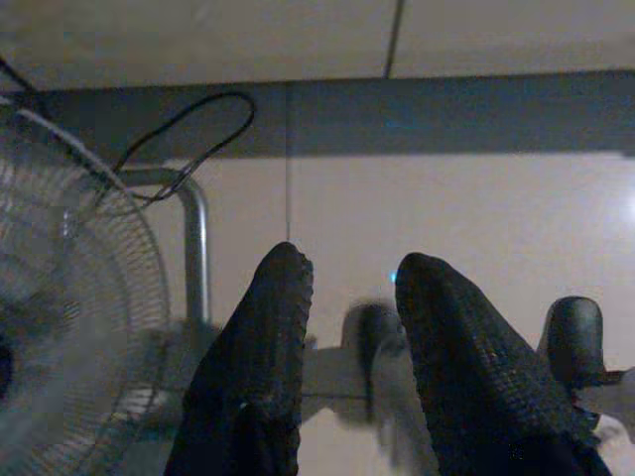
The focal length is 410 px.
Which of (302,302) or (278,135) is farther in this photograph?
(278,135)

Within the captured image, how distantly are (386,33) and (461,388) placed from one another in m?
0.453

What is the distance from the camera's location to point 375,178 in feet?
1.985

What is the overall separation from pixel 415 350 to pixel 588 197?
2.102 ft

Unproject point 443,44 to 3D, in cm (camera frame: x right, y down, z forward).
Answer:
(14.4, -23.1, 46.2)

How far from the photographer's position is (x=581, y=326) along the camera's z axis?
21.87 inches

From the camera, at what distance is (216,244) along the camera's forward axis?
23.54 inches

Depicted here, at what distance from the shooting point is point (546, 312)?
58.7 cm

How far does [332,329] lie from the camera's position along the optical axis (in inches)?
23.75

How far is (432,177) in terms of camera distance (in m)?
0.600

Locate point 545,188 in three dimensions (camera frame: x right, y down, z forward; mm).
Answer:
(337, -79, 591)

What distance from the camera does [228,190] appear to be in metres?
0.605

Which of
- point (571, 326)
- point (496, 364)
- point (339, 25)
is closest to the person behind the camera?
point (496, 364)

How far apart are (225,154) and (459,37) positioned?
355 mm

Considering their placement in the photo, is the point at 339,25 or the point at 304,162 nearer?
the point at 339,25

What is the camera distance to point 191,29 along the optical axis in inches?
16.31

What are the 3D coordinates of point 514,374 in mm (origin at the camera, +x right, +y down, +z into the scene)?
(30, 21, 62)

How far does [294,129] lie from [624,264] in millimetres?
532

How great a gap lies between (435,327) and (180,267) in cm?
54.3

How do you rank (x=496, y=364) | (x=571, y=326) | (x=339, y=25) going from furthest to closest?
(x=571, y=326)
(x=339, y=25)
(x=496, y=364)

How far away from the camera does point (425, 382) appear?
0.243ft

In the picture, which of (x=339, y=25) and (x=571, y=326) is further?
(x=571, y=326)

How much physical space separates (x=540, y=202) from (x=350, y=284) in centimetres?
30.9
